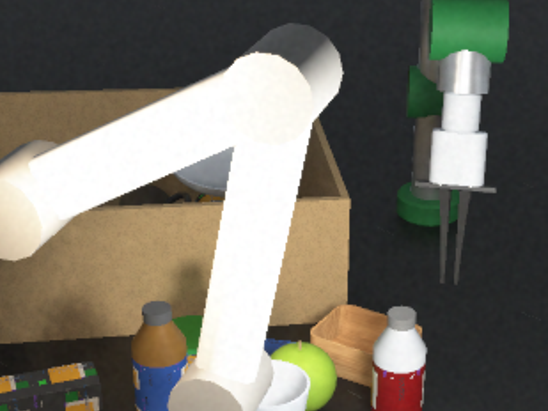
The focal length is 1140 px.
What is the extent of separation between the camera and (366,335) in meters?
1.390

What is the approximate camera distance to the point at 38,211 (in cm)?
88.4

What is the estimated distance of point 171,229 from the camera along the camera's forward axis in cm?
135.6

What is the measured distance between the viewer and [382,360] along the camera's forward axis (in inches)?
46.68

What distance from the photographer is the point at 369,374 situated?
1297 mm

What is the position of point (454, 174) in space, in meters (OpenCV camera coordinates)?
(0.201, -0.035, 1.261)

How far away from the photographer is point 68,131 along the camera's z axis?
5.598ft

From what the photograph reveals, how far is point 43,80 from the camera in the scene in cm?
223.1

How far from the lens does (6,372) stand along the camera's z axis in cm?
134.1

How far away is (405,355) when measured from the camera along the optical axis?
117.7 centimetres
